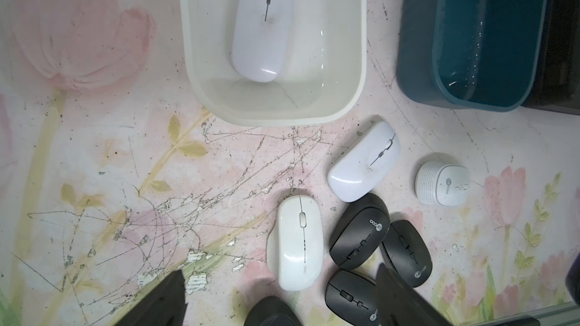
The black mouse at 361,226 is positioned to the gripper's right.
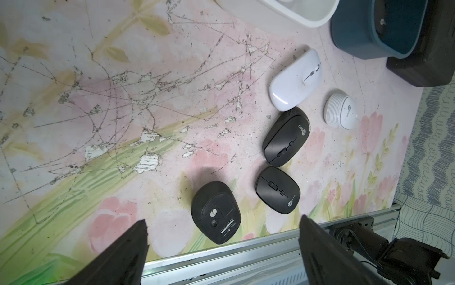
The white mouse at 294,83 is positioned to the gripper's right.
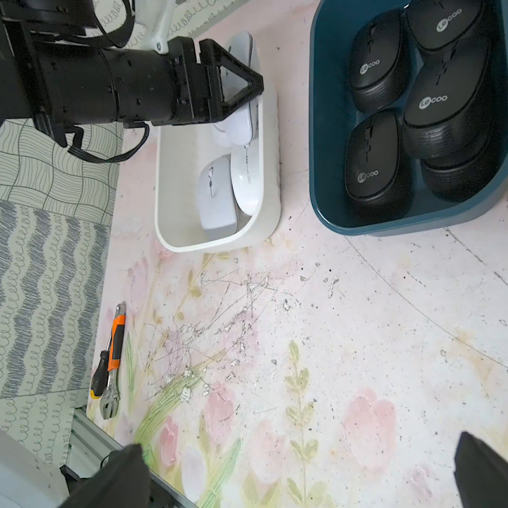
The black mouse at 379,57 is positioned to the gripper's right.
